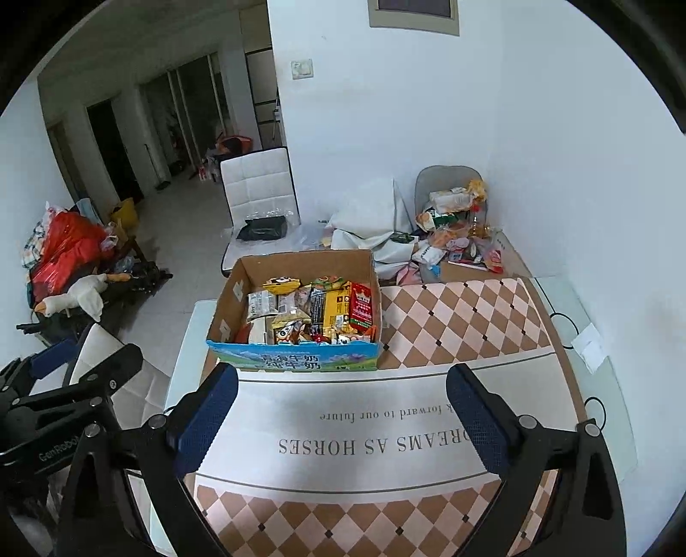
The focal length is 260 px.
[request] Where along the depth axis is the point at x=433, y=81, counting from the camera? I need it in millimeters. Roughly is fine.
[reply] 819 millimeters
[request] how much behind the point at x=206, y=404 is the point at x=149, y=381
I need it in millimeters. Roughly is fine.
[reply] 596 millimeters
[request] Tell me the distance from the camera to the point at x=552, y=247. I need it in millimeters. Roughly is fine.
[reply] 714 millimeters
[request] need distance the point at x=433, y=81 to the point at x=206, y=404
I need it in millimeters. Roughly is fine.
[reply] 1276 millimeters
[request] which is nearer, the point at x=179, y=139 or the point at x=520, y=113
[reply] the point at x=520, y=113
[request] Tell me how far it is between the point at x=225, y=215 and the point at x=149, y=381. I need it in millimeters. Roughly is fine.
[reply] 2162 millimeters
